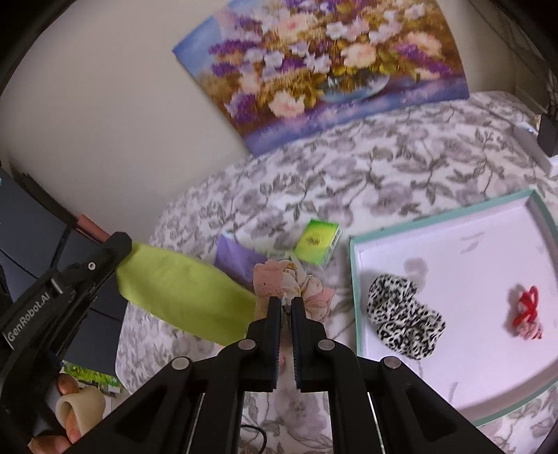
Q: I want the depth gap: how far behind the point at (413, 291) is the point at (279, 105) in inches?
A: Around 9.6 in
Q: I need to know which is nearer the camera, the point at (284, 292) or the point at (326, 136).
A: The point at (284, 292)
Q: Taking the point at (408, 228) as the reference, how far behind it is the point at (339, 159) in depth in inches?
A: Around 5.4 in
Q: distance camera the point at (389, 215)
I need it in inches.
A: Around 10.5 in
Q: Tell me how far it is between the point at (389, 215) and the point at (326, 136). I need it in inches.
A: Around 10.5 in
